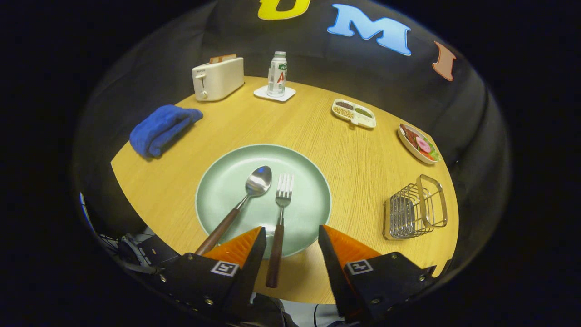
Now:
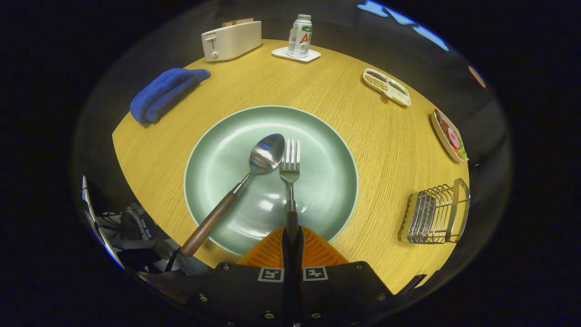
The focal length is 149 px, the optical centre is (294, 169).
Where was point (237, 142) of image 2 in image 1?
[234, 174]
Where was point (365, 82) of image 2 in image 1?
[334, 114]
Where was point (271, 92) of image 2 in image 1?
[257, 132]
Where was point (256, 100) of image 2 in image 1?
[246, 139]
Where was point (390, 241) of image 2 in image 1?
[376, 241]
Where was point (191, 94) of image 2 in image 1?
[188, 132]
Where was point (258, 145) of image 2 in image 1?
[251, 175]
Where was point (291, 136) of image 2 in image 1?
[277, 168]
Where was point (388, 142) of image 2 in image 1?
[357, 162]
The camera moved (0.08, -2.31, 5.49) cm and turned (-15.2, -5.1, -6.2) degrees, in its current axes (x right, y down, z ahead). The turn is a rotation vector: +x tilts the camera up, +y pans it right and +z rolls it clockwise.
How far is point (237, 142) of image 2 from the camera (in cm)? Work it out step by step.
Same point in image 1: (234, 174)
Lens distortion: too large to triangulate
Depth by eye ≈ 19.2 cm
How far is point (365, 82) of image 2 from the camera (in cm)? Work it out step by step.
Same point in image 1: (334, 114)
Lens distortion: too large to triangulate
Depth by eye ≈ 29.5 cm
